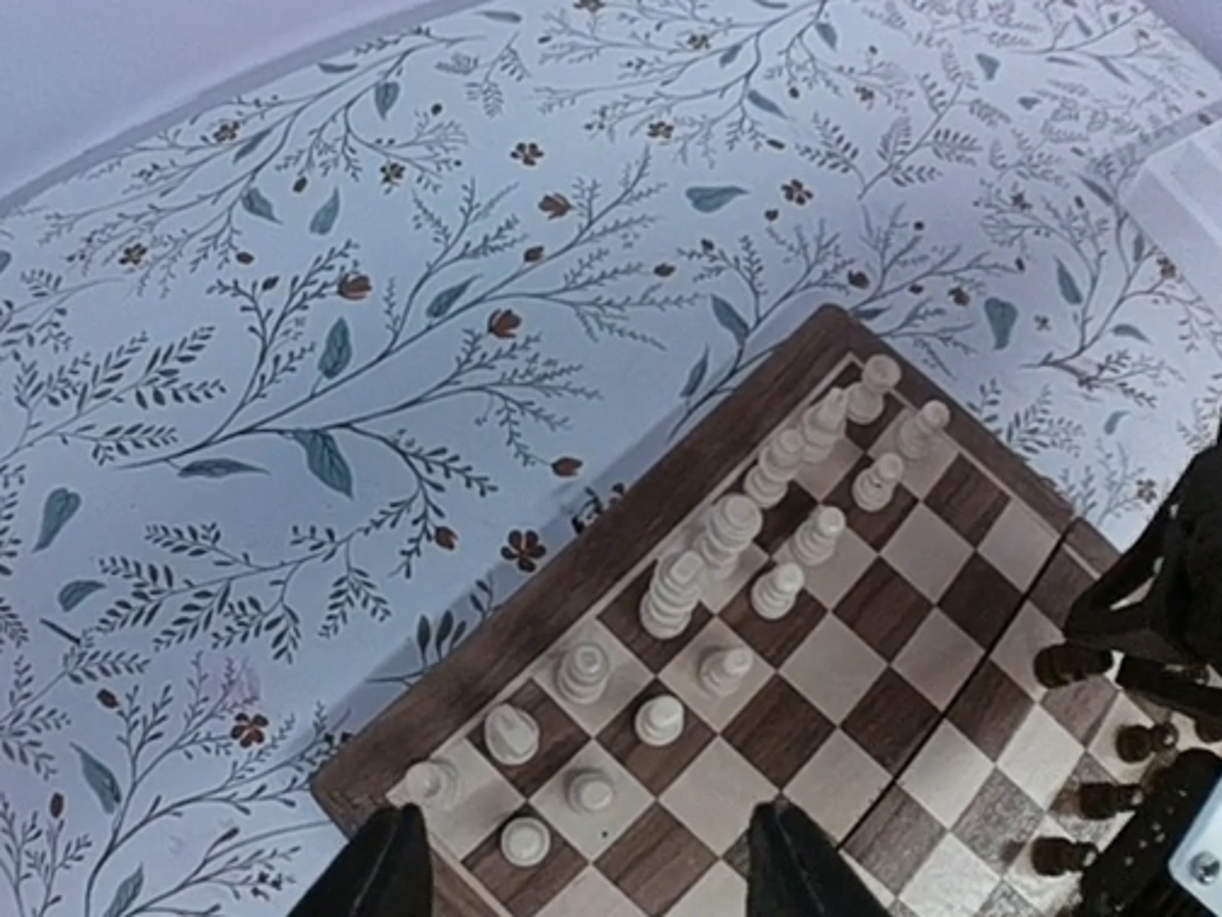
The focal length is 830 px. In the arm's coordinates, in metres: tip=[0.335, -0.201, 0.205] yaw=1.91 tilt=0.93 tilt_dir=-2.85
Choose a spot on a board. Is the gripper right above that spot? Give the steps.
Board: at (893, 709)
Where the gripper would land: (558, 833)
Gap right in the picture ≈ 0.119 m
Gap up in the picture ≈ 0.037 m
Picture right, in the arm's axes = (cos(yaw), sin(yaw)) = (cos(1.91), sin(1.91)) = (-0.333, 0.943)
Picture up, in the arm's axes = (-sin(yaw), cos(yaw)) = (-0.943, -0.333)
Move = gap right × picture right + gap up × picture up = 0.119 × (-0.333, 0.943) + 0.037 × (-0.943, -0.333) = (-0.075, 0.100) m
Target = tip + move = (0.335, -0.201) + (-0.075, 0.100) = (0.260, -0.101) m
Distance to move = √((-0.075)² + 0.100²) = 0.125 m
Lined up (within 0.02 m)? 0.125 ≥ 0.02, so no
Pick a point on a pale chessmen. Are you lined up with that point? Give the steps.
Pale chessmen: at (876, 483)
Where the gripper would land: (558, 833)
Gap right in the picture ≈ 0.116 m
Gap up in the picture ≈ 0.119 m
Picture right, in the arm's axes = (cos(yaw), sin(yaw)) = (cos(1.91), sin(1.91)) = (-0.333, 0.943)
Picture up, in the arm's axes = (-sin(yaw), cos(yaw)) = (-0.943, -0.333)
Move = gap right × picture right + gap up × picture up = 0.116 × (-0.333, 0.943) + 0.119 × (-0.943, -0.333) = (-0.151, 0.070) m
Target = tip + move = (0.335, -0.201) + (-0.151, 0.070) = (0.184, -0.131) m
Distance to move = √((-0.151)² + 0.070²) = 0.166 m
Lined up (within 0.02 m)? 0.166 ≥ 0.02, so no
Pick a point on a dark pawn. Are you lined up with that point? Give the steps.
Dark pawn: at (1140, 741)
Where the gripper would land: (558, 833)
Gap right in the picture ≈ 0.225 m
Gap up in the picture ≈ 0.012 m
Picture right, in the arm's axes = (cos(yaw), sin(yaw)) = (cos(1.91), sin(1.91)) = (-0.333, 0.943)
Picture up, in the arm's axes = (-sin(yaw), cos(yaw)) = (-0.943, -0.333)
Move = gap right × picture right + gap up × picture up = 0.225 × (-0.333, 0.943) + 0.012 × (-0.943, -0.333) = (-0.086, 0.208) m
Target = tip + move = (0.335, -0.201) + (-0.086, 0.208) = (0.249, 0.007) m
Distance to move = √((-0.086)² + 0.208²) = 0.225 m
Lined up (within 0.02 m)? 0.225 ≥ 0.02, so no
